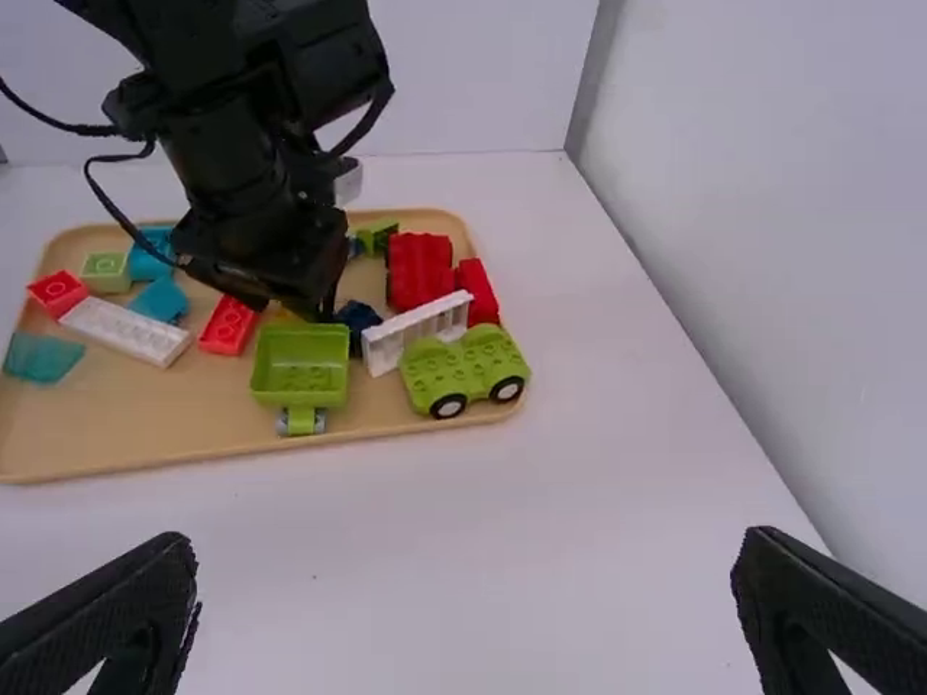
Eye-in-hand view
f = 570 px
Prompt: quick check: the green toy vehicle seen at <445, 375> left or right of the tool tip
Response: left

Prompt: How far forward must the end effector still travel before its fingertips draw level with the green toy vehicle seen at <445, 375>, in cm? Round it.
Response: 31cm

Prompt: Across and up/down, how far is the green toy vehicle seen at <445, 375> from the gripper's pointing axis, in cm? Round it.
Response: 2cm left, 13cm down

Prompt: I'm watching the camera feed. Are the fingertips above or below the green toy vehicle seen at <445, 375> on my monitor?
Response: below

